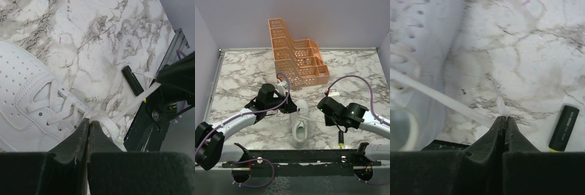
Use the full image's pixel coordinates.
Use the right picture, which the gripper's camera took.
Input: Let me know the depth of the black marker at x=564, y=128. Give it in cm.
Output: Somewhere near 25.7cm.
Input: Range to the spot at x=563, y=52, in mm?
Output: That's 240mm.
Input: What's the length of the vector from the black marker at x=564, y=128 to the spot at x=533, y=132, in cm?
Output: 5.1cm or so.
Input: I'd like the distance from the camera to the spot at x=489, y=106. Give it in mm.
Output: Estimated at 282mm.
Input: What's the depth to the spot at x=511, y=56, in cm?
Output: 25.4cm from the camera.
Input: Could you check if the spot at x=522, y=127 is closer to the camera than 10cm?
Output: nope
